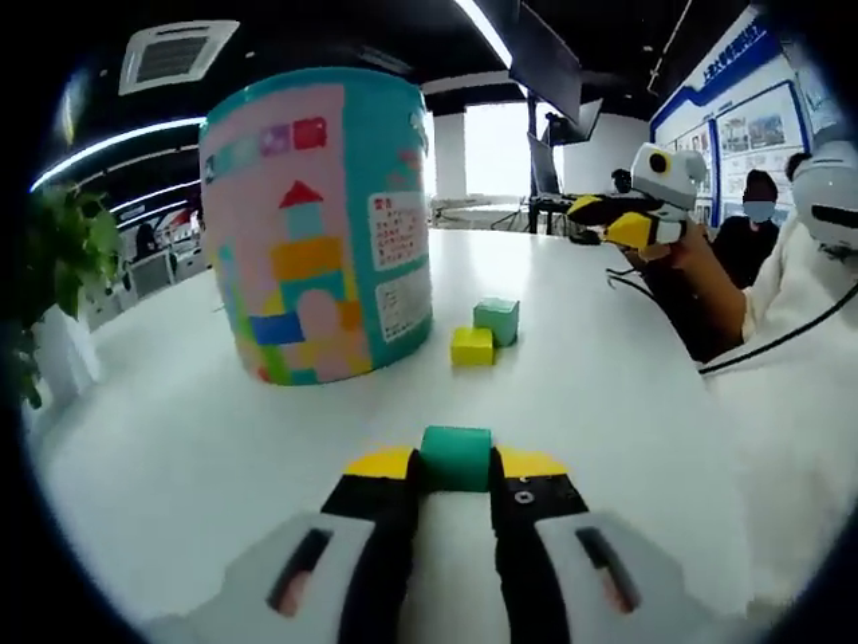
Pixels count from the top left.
Would a 5 centimetres slot accommodate the small yellow block at (472,348) widthwise? Return JSON.

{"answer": true}

Between the small yellow block at (472,348) and the teal-and-pink toy bucket at (314,153), which is at greater depth? Return JSON.

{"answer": "small yellow block"}

What is the depth value of the green block at (453,452) (centimeters)? No need to be exact. Return JSON.

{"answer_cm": 11}

